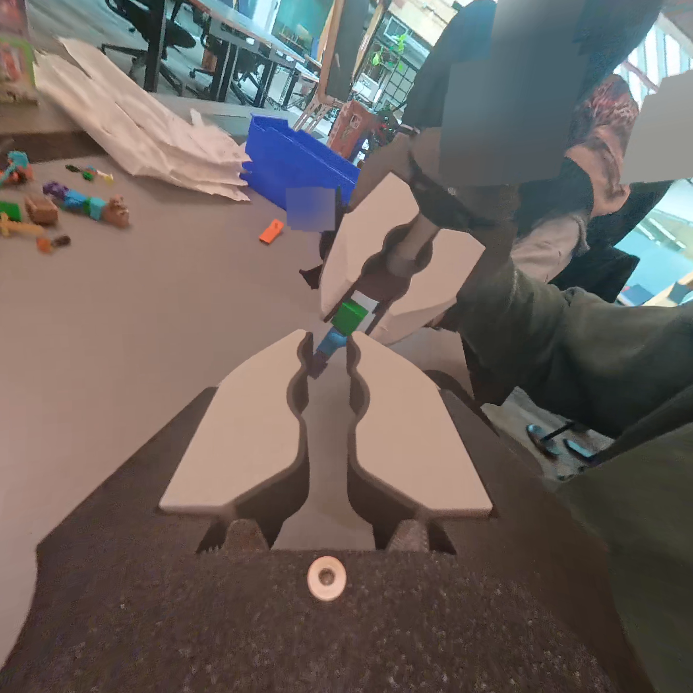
Operator: Where along the depth axis is the spot at (x=208, y=348), counting from the camera?
Robot: 26.6 centimeters
Operator: Is the spot at (x=624, y=242) more remote from the camera than the spot at (x=579, y=391)? Write 1 for yes and 0 for no.
Robot: 1
Operator: What depth would a depth sensor at the camera report for the spot at (x=258, y=165)?
Robot: 52.9 centimeters
Operator: Which one is less deep in the scene, the spot at (x=255, y=450) or the spot at (x=528, y=392)?
Robot: The spot at (x=255, y=450)
Operator: Give the depth of the spot at (x=471, y=521) relative to the camera.
Robot: 6.2 centimeters
